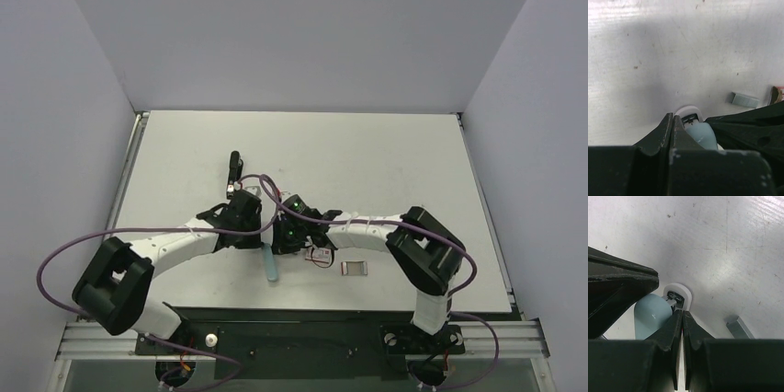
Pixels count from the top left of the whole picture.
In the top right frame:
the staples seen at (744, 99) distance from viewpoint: 0.188 metres
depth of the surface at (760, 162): 0.032 metres
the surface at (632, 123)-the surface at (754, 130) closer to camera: The surface at (754, 130)
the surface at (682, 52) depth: 0.154 metres
